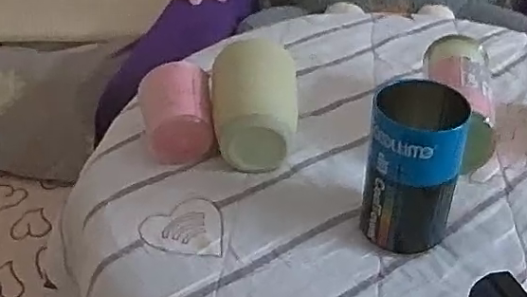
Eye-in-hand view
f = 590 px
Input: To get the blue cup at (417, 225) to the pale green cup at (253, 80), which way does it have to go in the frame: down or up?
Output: up
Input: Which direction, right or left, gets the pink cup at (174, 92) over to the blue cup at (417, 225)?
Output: right
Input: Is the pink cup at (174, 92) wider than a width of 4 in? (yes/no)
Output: no
